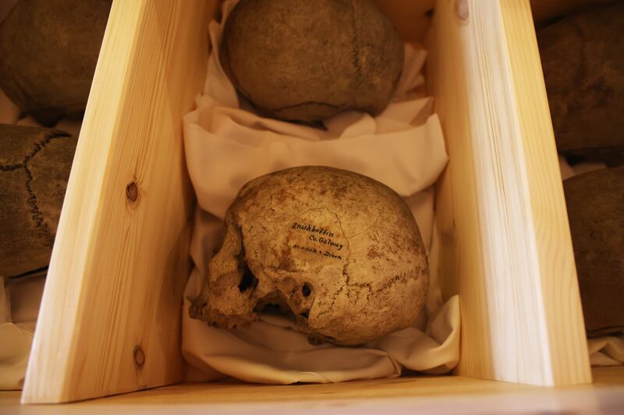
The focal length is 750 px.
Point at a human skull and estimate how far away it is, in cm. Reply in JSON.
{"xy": [318, 258], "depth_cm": 63.7}
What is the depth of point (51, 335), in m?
0.535
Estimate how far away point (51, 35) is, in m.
0.797
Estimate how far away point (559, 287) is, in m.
0.563
